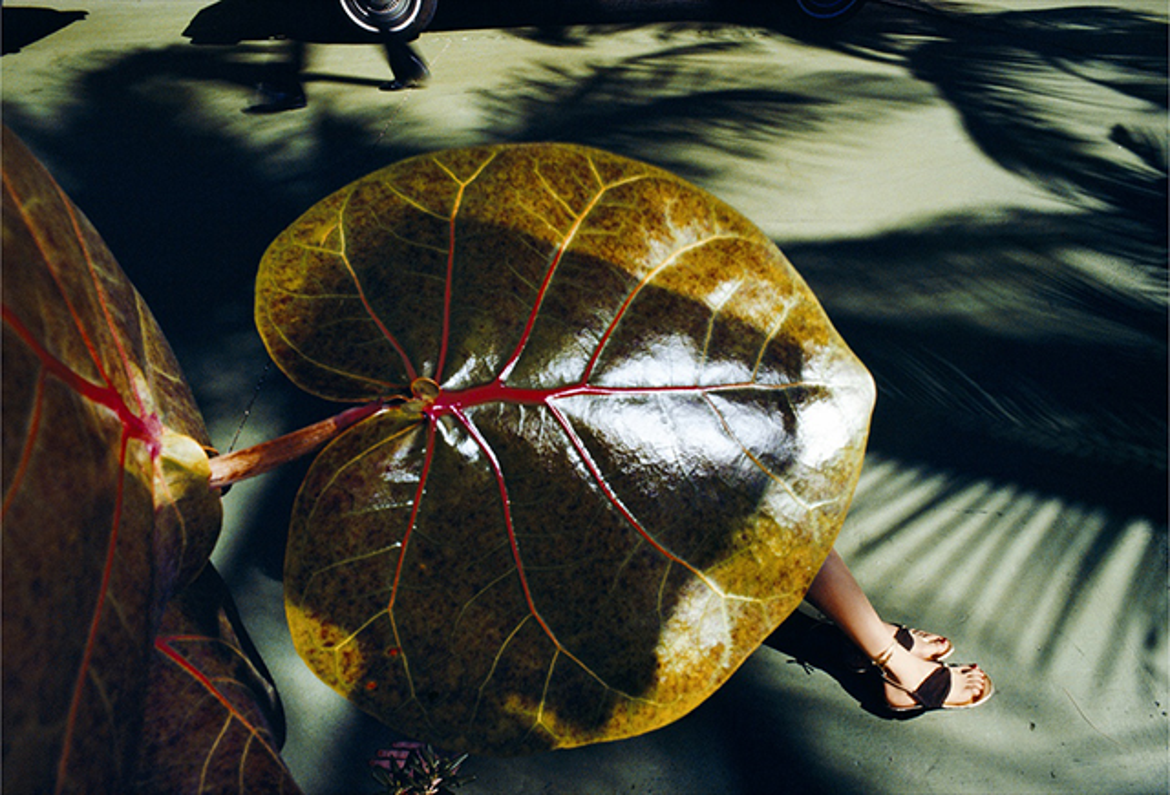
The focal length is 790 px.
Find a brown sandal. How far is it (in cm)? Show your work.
Location: (927, 686)
Opposite edges: (874, 664), (986, 700)
Span in the image = sqrt((986 - 874)^2 + (700 - 664)^2) = 118 px
Physical span: about 23.0 cm
Depth = focal length * physical span / span in the image = 790 * 23.0 / 118 = 154.0 cm
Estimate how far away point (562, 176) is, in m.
0.79
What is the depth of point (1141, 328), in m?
2.19
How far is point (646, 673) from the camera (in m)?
0.73
